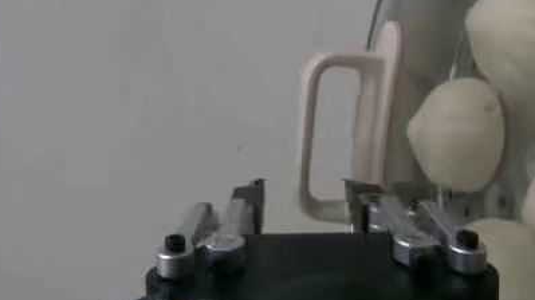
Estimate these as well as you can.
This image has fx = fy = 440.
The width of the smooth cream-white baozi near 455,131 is 5.9 centimetres.
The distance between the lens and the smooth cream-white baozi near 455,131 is 27.8 centimetres.
